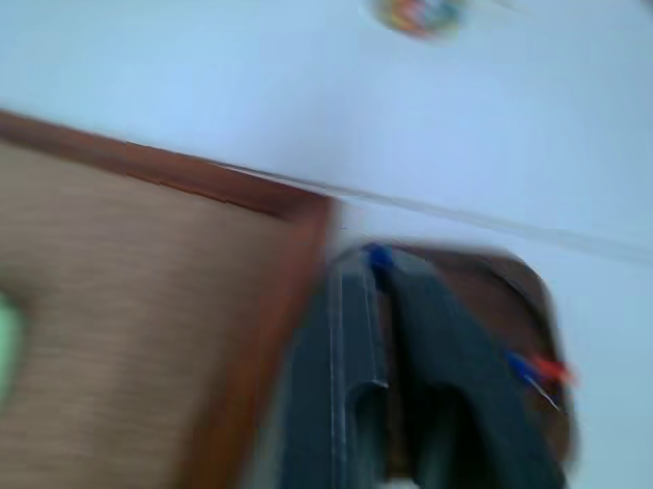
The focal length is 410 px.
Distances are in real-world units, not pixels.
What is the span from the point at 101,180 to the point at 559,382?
0.205 meters

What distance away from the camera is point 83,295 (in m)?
0.152

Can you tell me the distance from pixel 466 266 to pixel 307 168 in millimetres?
87

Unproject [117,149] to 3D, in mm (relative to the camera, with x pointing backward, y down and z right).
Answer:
(-189, -45, -98)

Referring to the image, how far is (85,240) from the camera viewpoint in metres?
0.165

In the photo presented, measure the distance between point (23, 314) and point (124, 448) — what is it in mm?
65

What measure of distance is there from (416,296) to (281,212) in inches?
4.44

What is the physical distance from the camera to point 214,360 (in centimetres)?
14.3

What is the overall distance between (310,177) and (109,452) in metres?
0.135

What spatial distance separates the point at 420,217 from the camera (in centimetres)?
18.8

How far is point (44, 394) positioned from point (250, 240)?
0.089m

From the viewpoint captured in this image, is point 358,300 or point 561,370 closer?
point 358,300

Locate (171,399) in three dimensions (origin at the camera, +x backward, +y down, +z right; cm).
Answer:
(-13.5, 5.2, -5.2)

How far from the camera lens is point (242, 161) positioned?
199mm

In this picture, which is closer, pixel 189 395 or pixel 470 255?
pixel 189 395

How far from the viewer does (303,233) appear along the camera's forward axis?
17.2 centimetres

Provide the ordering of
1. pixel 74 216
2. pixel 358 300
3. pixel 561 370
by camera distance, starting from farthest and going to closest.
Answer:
pixel 74 216, pixel 561 370, pixel 358 300

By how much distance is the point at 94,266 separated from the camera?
6.26 inches

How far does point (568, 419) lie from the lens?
0.466 feet

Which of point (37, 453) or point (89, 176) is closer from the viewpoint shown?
point (37, 453)

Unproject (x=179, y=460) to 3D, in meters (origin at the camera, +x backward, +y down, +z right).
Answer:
(-0.125, 0.067, -0.046)

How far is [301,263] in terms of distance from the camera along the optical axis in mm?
164

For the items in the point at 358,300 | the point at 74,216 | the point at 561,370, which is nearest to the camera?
the point at 358,300
